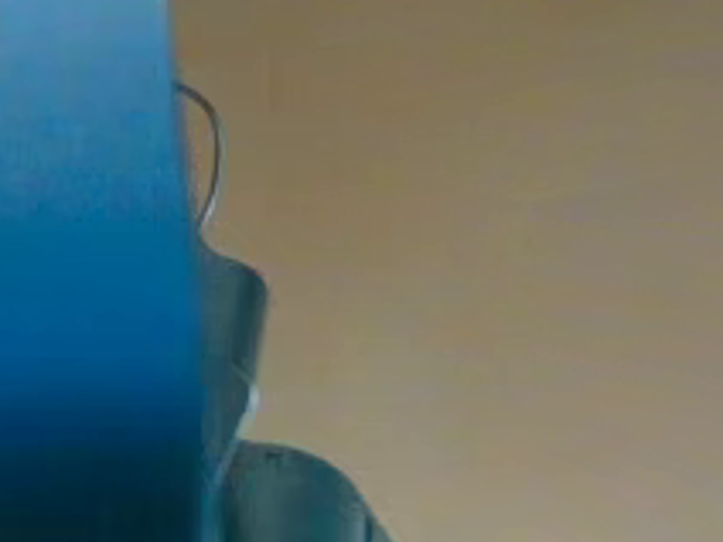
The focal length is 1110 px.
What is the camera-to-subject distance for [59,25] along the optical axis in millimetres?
79

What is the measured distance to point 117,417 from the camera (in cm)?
5.8

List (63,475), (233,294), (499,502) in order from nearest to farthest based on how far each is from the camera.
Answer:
(63,475) → (233,294) → (499,502)

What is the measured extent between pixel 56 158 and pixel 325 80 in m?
0.93

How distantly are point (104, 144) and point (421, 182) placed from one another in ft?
3.08

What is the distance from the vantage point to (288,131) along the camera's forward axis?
1.00 metres

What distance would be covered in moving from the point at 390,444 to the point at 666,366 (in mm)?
243

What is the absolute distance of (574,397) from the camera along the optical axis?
1044 millimetres

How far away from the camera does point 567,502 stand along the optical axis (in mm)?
1069

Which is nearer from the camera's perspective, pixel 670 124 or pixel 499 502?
pixel 670 124

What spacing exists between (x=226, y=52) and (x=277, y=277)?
0.21m

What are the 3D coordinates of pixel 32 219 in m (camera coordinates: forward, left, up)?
(0.064, 0.020, 0.003)

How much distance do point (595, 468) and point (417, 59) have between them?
392mm

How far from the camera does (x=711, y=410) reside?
1.04 m

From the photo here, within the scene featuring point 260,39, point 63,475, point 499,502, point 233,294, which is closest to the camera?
point 63,475

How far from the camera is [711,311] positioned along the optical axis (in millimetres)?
1022

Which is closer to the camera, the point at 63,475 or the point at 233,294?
the point at 63,475

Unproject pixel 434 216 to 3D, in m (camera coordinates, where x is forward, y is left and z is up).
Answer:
(1.009, -0.058, 0.049)

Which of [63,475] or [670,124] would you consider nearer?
[63,475]

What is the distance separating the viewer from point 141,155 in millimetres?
70

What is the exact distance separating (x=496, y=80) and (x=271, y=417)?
365mm

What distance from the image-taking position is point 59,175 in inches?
2.64

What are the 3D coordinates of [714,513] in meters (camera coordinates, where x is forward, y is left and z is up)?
(1.066, -0.291, -0.205)
